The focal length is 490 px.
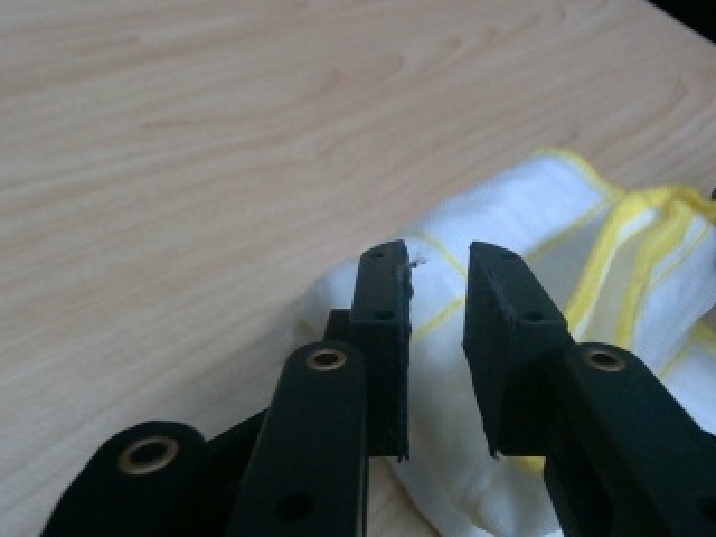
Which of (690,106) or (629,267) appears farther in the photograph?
(690,106)

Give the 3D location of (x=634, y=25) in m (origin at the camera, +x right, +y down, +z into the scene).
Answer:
(0.211, -0.186, 0.355)

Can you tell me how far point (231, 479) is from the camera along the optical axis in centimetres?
6.6

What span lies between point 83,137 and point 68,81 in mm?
36

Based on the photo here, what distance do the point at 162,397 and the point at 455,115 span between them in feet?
0.610

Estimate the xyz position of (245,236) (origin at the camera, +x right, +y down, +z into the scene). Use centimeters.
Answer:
(-4.0, -1.2, 17.8)

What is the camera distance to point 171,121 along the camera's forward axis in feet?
0.676

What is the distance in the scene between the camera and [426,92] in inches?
9.86

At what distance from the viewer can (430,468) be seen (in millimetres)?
112

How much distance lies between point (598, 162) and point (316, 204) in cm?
15.3

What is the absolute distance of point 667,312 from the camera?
4.69 inches

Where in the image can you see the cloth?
(544, 238)

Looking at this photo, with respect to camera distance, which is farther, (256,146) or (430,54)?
(430,54)

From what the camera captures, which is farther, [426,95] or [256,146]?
[426,95]

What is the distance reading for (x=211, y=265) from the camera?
169mm

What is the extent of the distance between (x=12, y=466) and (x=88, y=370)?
1.10 inches

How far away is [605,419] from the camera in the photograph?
0.057m

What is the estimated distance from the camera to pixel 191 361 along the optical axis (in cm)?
14.8
